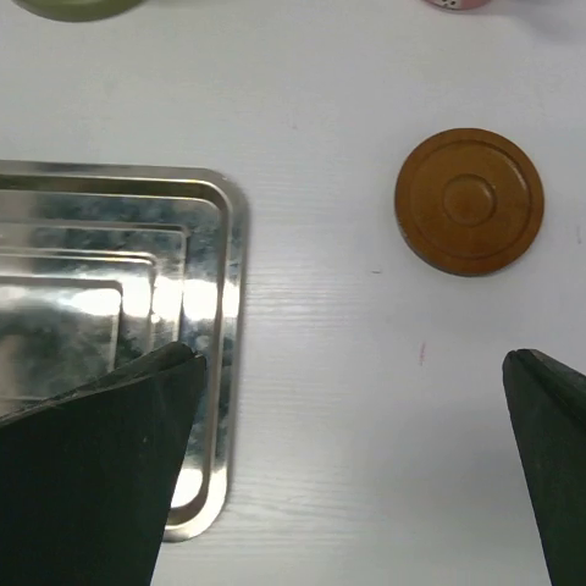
**Question:** Which way should the gripper move sideways to get away from the tray at pixel <34, 269>, left or right?
**Answer:** Right.

**Question:** From the wrist camera's view, toward which side should the round coaster at pixel <469, 189> be moved to get in line with the gripper?
**Answer:** Left.

